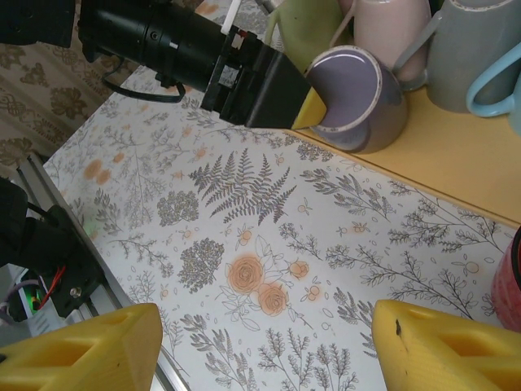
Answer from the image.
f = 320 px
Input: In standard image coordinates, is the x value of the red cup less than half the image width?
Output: no
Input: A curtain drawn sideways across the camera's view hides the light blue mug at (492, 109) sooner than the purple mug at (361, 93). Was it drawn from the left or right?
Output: right
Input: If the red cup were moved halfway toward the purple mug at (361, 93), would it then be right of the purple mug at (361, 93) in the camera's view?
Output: yes
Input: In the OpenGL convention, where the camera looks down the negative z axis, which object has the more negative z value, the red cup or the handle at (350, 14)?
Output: the handle
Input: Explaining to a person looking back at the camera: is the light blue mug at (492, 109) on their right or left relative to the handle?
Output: left
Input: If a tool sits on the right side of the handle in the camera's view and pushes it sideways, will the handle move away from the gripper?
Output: no
